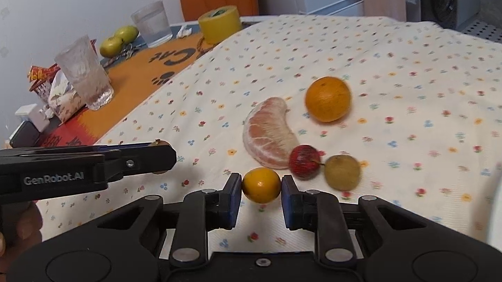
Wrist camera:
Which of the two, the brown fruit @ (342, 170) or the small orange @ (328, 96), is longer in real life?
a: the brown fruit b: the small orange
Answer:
b: the small orange
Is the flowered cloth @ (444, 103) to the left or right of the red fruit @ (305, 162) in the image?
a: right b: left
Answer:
a: right
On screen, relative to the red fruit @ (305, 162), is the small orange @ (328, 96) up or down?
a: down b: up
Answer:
b: up
